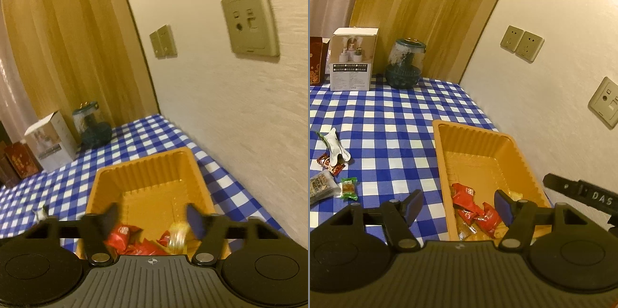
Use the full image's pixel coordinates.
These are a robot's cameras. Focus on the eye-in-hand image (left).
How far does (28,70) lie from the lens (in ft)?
1.708

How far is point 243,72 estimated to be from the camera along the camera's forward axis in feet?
0.694

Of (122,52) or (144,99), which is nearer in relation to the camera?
(122,52)

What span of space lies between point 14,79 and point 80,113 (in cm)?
35.2

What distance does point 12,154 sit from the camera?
1.800ft

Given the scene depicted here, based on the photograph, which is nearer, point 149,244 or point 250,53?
point 250,53

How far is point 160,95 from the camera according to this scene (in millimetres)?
668

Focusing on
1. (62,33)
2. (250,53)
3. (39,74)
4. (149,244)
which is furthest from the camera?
(39,74)

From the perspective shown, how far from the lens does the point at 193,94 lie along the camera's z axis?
1.314 ft

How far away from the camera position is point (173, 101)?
56.5 centimetres

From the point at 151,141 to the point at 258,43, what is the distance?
451mm

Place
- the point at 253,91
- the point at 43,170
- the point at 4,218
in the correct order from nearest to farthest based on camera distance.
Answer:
1. the point at 253,91
2. the point at 4,218
3. the point at 43,170

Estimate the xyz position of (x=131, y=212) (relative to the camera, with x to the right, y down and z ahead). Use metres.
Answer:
(-0.047, 0.120, 0.346)

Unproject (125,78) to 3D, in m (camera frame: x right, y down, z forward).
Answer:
(-0.113, -0.308, 0.665)

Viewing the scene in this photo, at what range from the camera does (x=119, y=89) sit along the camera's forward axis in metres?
0.679

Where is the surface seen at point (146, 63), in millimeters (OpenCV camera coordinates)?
(-31, -371, 658)

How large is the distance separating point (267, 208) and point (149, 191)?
0.248 metres

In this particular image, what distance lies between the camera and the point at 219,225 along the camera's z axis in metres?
0.079

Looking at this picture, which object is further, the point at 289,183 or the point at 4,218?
the point at 4,218

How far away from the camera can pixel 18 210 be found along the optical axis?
0.449m

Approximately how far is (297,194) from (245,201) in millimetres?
118

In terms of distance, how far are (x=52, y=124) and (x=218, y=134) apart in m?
0.517

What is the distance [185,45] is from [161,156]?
9.94 inches
